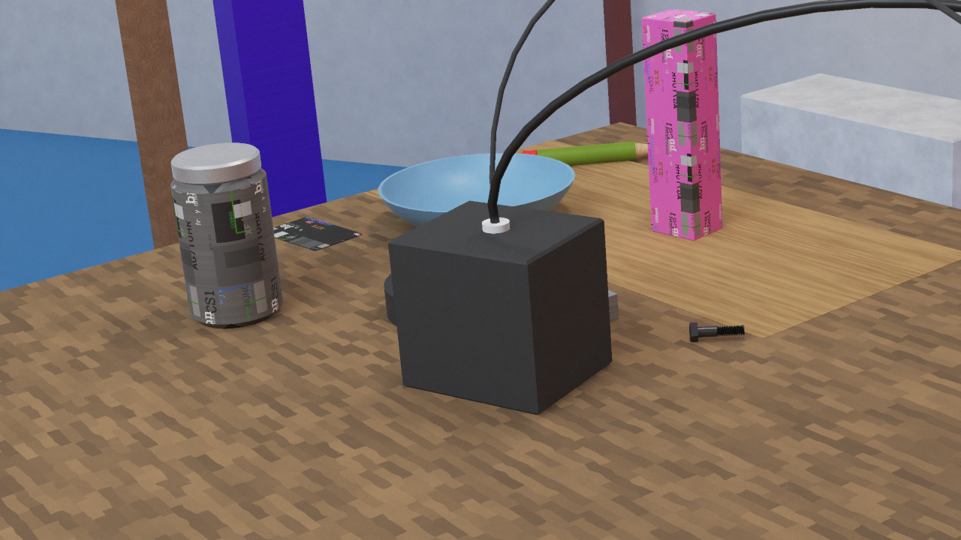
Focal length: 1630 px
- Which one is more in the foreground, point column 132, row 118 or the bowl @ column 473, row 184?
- the bowl @ column 473, row 184
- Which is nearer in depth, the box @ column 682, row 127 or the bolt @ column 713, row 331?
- the bolt
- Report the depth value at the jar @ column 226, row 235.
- 1.24 meters
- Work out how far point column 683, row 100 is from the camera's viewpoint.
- 1.34 meters
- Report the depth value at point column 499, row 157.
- 1.53 meters
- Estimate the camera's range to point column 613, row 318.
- 1.22 meters
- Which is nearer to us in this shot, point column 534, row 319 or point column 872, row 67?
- point column 534, row 319
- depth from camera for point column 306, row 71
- 2.92 meters
